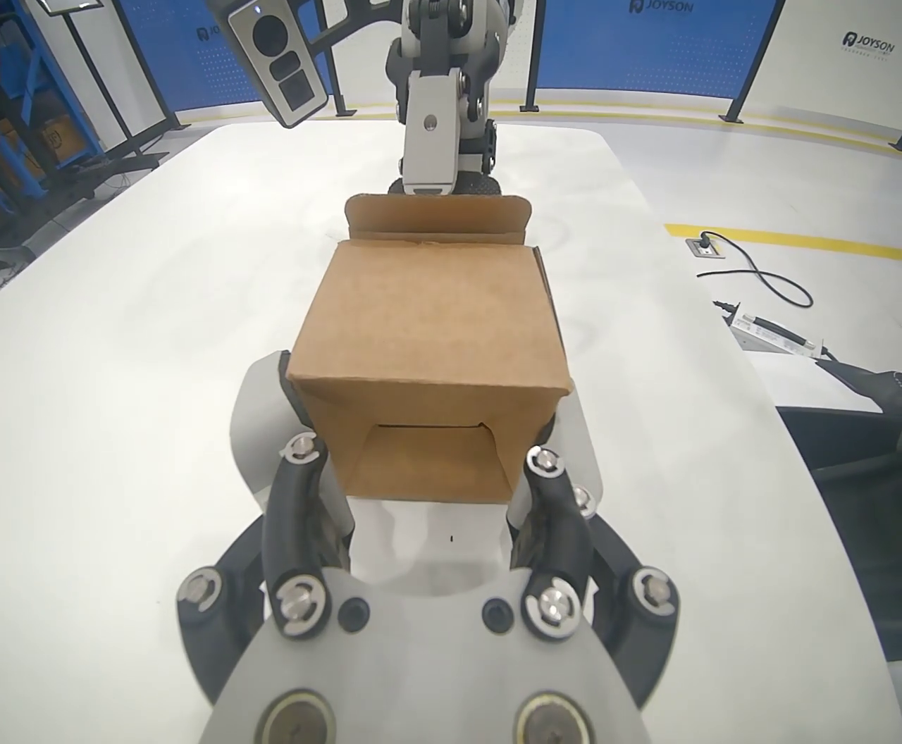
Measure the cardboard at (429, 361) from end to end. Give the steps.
True span ≈ 12.3 cm
Edge pixels: (427, 500), (432, 197)
Span in the image = sqrt((432 - 427)^2 + (500 - 197)^2) = 303 px
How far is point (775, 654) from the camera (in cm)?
11.3
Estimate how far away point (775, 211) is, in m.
1.443
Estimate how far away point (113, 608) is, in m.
0.126
